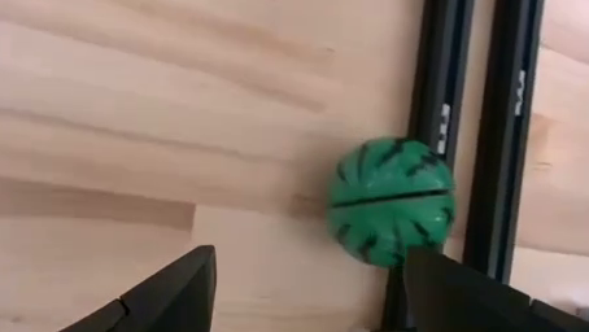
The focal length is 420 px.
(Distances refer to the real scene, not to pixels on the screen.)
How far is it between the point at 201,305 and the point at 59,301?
12.4 cm

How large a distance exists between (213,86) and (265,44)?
0.115 feet

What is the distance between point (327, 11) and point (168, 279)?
188mm

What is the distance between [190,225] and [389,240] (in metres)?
0.092

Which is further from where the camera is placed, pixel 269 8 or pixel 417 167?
pixel 269 8

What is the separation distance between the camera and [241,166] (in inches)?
8.22

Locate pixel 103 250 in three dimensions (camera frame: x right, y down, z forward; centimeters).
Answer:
(-8.5, 3.8, 18.3)

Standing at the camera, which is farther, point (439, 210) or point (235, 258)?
point (235, 258)

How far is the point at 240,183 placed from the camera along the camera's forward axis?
0.683 feet

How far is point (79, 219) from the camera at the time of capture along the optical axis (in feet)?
0.590

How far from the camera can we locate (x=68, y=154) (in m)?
0.179

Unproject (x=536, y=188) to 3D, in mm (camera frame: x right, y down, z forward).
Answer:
(158, 15, 280)

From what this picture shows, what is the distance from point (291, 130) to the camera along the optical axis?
0.721 feet

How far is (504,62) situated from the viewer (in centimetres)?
25.3

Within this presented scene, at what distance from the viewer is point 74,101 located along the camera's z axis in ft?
0.595

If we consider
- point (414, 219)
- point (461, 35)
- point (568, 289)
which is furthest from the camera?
point (568, 289)

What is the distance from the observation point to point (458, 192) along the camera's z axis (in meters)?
0.249

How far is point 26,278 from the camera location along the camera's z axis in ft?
0.560

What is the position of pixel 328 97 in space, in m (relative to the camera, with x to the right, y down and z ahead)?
(0.018, -0.036, 0.229)

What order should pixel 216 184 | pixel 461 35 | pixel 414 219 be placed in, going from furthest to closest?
1. pixel 461 35
2. pixel 216 184
3. pixel 414 219

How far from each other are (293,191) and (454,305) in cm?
14.1

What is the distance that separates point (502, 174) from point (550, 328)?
19.9cm
